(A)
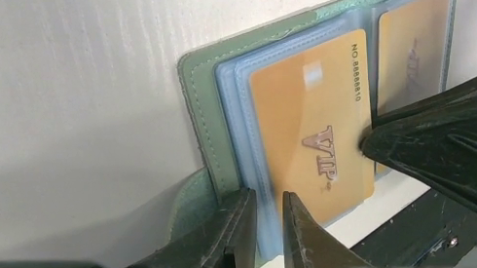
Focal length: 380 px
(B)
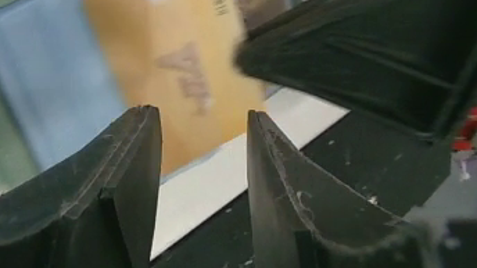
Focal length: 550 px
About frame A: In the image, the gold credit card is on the right.
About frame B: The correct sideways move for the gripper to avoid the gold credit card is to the right.
